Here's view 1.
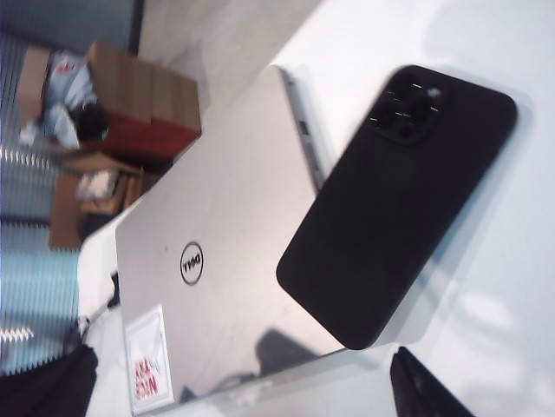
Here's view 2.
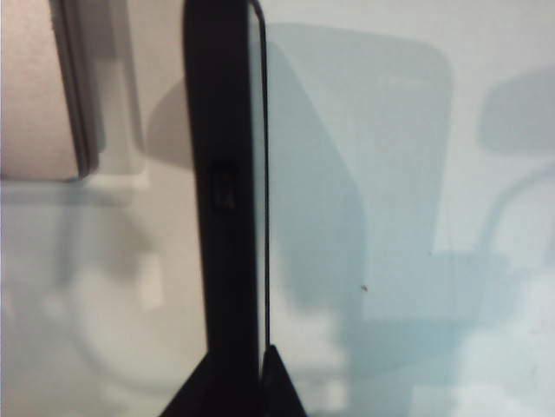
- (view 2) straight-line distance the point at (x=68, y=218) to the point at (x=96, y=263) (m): 0.022
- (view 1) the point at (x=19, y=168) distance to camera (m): 1.992
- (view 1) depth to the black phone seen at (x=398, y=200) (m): 0.228
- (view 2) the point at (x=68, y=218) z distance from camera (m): 0.159
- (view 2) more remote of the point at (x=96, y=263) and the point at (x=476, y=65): point at (x=96, y=263)
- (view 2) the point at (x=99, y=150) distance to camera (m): 0.148
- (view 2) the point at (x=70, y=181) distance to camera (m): 0.154
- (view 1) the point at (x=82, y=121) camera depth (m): 1.417
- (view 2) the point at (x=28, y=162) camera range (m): 0.133
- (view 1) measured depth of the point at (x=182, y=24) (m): 2.044
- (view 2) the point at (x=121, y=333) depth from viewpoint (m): 0.178
